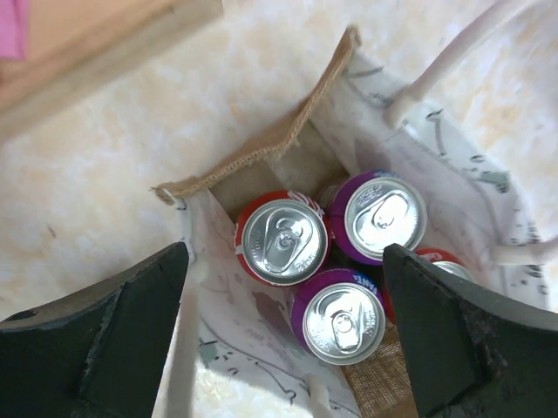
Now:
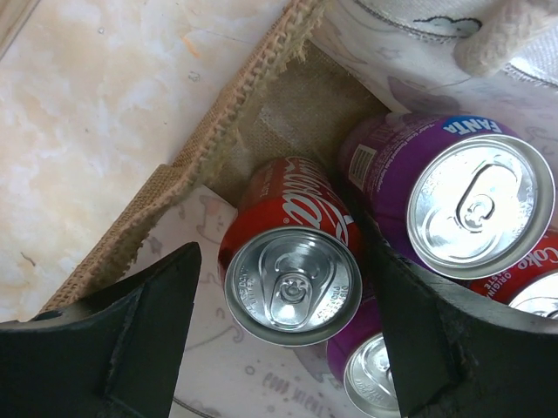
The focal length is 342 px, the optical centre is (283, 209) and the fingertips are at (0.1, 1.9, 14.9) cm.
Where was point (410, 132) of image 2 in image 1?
[354, 176]
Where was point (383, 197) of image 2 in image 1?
[334, 206]
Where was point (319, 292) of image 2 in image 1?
[300, 247]
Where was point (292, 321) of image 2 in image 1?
[278, 265]
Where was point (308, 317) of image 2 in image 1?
[289, 264]
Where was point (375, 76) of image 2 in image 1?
[348, 140]
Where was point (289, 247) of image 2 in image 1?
[288, 214]
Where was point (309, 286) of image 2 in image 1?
[295, 241]
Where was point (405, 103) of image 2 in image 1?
[361, 164]
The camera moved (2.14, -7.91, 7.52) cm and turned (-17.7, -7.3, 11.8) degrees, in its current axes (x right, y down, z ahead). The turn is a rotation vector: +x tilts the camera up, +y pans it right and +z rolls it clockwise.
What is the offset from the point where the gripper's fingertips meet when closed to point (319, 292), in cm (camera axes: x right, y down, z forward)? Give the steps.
Same point in image 1: (300, 247)
Lens distortion: small
Corrected for the turn = (300, 247) rotated by (17.7, 7.3, -11.8) degrees = (341, 132)
Disparity in y = 132 - 292 = -160 px
Pixels from centre = 132 - 209 = -77 px
Depth = (focal length * move down - pixels from centre * move ahead) / disparity = (342 * (-7.91) - (-77) * 7.52) / (-160) = (-2705.22 - (-579.04)) / (-160) = -2126.18 / (-160) = 13.3 cm
Right of the camera = (x - centre x) * depth / focal length = (319 - 283) * 13.3 / 342 = 1.4 cm
Down from the camera = (y - centre y) * depth / focal length = (292 - 209) * 13.3 / 342 = 3.2 cm
Offset = (right, down, depth) - fingertips = (1.4, 3.2, 13.3) - (0.1, 1.9, 14.9) = (1.3, 1.3, -1.6) cm
Between the fingers? yes
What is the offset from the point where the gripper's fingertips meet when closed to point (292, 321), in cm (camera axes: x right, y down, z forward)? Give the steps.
Same point in image 1: (278, 265)
Lens distortion: small
Corrected for the turn = (278, 265) rotated by (17.7, 7.3, -11.8) degrees = (322, 154)
Disparity in y = 154 - 321 = -167 px
Pixels from centre = 154 - 209 = -55 px
Depth = (focal length * move down - pixels from centre * move ahead) / disparity = (342 * (-7.91) - (-55) * 7.52) / (-167) = (-2705.22 - (-413.6)) / (-167) = -2291.62 / (-167) = 13.7 cm
Right of the camera = (x - centre x) * depth / focal length = (292 - 283) * 13.7 / 342 = 0.4 cm
Down from the camera = (y - centre y) * depth / focal length = (321 - 209) * 13.7 / 342 = 4.5 cm
Offset = (right, down, depth) - fingertips = (0.4, 4.5, 13.7) - (0.1, 1.9, 14.9) = (0.3, 2.6, -1.2) cm
Between the fingers? maybe
